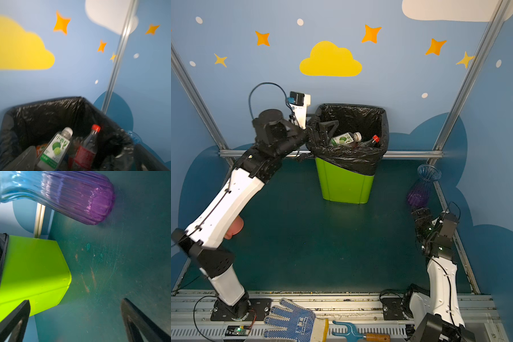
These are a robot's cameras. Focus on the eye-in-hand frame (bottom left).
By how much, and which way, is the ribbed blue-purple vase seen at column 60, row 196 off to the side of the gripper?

Looks like 1.8 centimetres left.

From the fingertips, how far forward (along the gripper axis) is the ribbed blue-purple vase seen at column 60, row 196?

12.6 centimetres forward.

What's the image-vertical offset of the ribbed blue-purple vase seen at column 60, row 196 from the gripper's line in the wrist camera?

It's 9.0 centimetres up.

